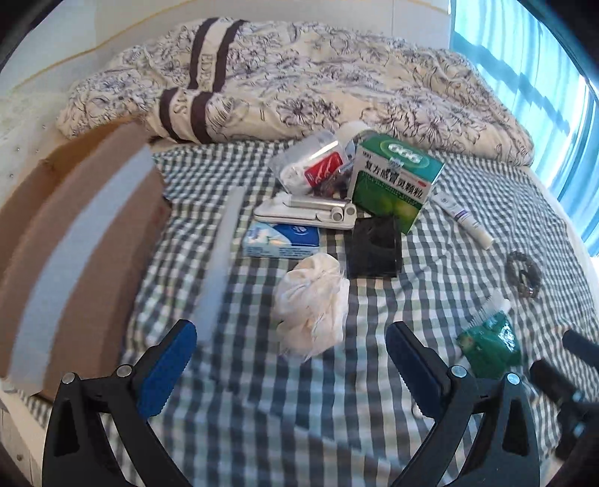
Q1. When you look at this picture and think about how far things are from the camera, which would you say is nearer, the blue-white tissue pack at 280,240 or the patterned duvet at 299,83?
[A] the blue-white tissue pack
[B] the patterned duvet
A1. A

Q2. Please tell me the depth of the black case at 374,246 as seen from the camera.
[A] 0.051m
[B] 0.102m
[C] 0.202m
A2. C

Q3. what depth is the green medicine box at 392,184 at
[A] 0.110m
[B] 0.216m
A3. B

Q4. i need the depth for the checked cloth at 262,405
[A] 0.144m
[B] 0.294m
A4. A

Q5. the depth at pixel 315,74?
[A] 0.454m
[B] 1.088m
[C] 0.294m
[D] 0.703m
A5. A

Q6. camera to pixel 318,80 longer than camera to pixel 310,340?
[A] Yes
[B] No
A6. A

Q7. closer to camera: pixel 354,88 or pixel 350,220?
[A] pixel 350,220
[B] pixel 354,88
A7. A

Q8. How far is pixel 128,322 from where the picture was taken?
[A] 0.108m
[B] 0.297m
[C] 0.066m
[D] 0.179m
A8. D

